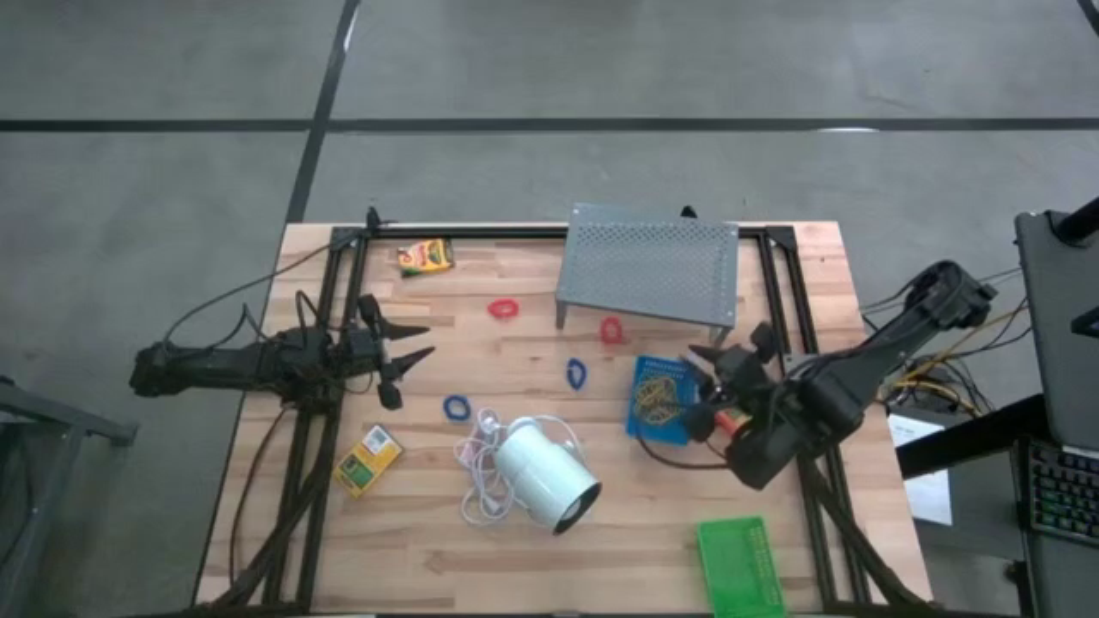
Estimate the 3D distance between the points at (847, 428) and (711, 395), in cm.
17.6
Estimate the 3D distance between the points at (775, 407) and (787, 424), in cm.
2.3
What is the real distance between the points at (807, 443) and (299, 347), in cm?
68.1
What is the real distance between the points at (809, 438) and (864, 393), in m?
0.079
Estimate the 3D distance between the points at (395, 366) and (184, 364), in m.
0.330
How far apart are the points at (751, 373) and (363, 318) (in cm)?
58.9
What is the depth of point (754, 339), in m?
0.746
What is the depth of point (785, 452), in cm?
63.8
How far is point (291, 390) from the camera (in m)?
0.893
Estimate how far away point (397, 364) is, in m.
0.867
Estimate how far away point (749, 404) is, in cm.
70.2
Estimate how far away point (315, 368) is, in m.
0.811
